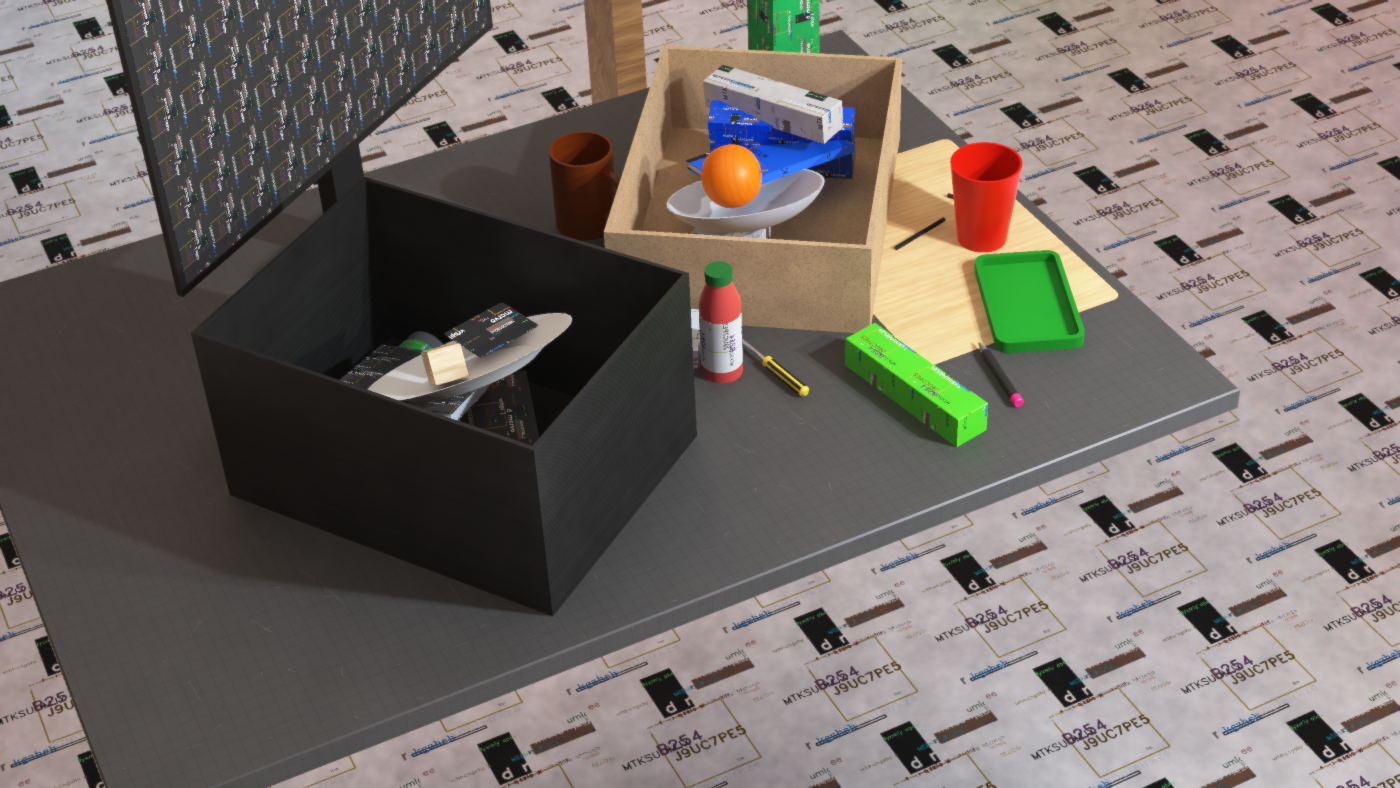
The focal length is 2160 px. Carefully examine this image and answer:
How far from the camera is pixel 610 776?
9.740 feet

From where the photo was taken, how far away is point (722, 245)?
2.407m

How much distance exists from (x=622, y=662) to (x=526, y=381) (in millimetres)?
907

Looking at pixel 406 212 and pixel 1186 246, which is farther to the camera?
pixel 1186 246

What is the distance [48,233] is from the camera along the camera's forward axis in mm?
4000

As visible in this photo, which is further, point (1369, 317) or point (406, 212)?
point (1369, 317)

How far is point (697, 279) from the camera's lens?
8.018 ft

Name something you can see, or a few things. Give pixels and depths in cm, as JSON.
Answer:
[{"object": "mug", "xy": [582, 183], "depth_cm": 256.0}, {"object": "card", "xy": [491, 329], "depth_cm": 223.8}]

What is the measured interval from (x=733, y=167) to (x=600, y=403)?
1.626 ft

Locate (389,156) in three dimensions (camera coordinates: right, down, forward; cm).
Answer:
(-59.6, -45.6, 415.4)

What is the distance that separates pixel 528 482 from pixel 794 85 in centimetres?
88.5

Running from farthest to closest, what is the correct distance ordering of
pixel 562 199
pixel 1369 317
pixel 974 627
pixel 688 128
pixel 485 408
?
pixel 1369 317 → pixel 974 627 → pixel 688 128 → pixel 562 199 → pixel 485 408

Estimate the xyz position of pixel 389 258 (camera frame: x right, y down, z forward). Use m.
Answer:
(-0.344, -0.150, 2.399)

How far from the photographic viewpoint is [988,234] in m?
2.544

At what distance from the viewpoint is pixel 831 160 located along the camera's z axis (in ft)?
8.737

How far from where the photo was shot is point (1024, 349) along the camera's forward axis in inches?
95.22

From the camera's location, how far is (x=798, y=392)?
237.1 cm

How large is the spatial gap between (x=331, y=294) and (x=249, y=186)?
15.0 cm
